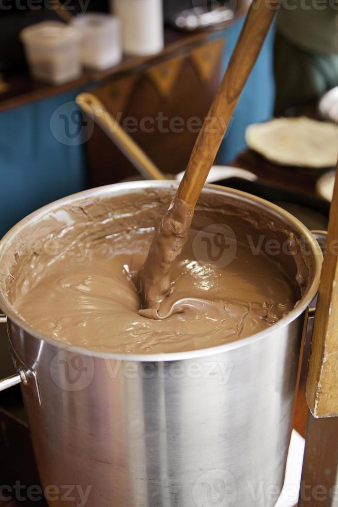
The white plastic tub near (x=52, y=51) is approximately 0.12 m in width.
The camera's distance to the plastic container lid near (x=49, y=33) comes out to 1.69 m.
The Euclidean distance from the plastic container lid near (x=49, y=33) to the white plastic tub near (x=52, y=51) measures 0.06 m.
